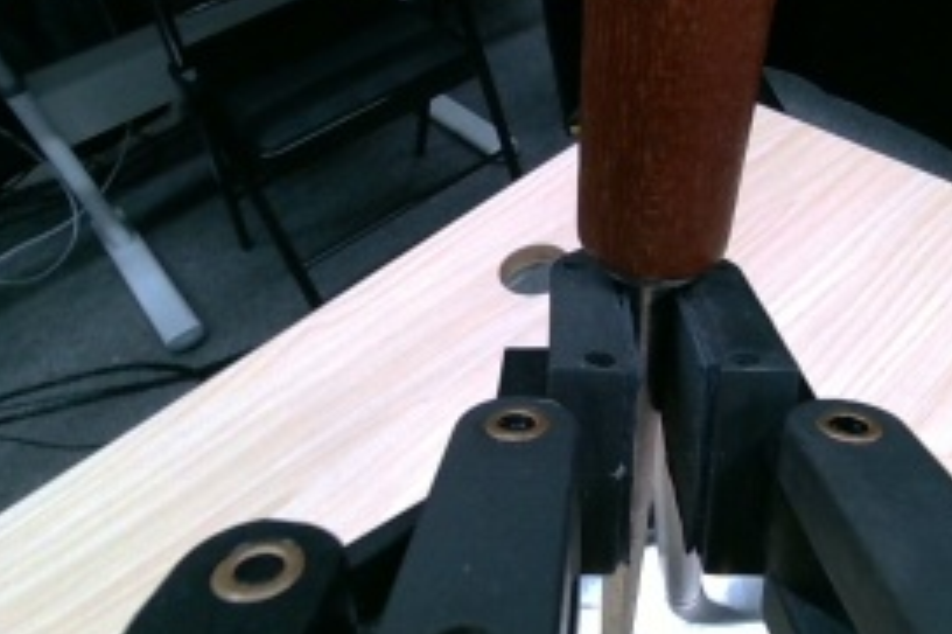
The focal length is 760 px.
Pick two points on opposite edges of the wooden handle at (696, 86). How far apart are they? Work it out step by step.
Physical size ≈ 2.0 cm
Endpoints: (585, 83), (757, 88)
Size in the image = sqrt((757 - 585)^2 + (88 - 83)^2) = 172 px
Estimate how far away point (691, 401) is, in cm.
8.8
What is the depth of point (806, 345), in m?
0.44
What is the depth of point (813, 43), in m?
1.38
